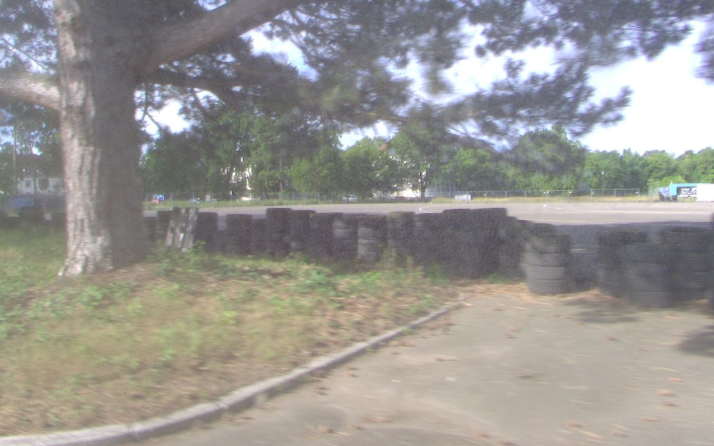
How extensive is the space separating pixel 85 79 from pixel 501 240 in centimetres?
687

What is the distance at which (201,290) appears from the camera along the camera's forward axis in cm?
629

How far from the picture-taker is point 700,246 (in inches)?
283

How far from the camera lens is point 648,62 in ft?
29.9

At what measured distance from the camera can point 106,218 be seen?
6908 millimetres

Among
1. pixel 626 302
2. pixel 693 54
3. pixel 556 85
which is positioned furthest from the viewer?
pixel 556 85

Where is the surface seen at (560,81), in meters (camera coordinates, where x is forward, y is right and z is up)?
(10.95, 3.99, 2.66)

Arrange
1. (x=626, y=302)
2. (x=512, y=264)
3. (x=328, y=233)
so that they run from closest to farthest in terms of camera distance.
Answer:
1. (x=626, y=302)
2. (x=512, y=264)
3. (x=328, y=233)

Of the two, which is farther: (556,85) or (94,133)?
(556,85)

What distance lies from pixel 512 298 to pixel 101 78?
20.0ft

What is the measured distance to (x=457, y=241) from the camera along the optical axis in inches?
374

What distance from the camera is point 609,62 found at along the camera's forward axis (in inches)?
164

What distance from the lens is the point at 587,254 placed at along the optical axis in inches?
502

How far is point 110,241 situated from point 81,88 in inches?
73.0

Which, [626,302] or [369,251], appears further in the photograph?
[369,251]

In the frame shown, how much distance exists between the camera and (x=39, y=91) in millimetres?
8449

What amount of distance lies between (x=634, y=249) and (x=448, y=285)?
8.72 ft

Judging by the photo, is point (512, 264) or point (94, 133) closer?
point (94, 133)

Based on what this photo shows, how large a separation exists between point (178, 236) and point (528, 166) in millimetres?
8770

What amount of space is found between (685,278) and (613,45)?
171 inches

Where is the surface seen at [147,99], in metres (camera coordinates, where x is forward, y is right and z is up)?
(12.28, -4.69, 2.65)

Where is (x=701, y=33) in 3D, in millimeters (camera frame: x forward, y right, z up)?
(3853, 2370, 1251)

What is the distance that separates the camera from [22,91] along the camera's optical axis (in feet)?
28.2
